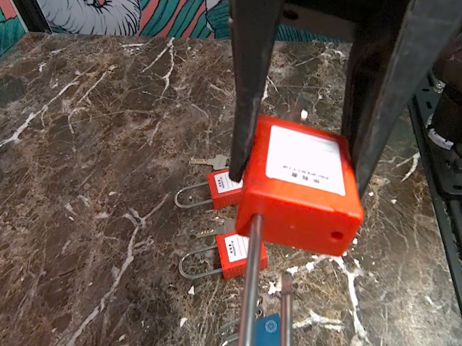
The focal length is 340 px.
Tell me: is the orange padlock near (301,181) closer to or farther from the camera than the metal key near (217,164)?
Closer.
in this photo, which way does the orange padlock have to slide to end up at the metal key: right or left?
Left.
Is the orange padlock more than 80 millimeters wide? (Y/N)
N.
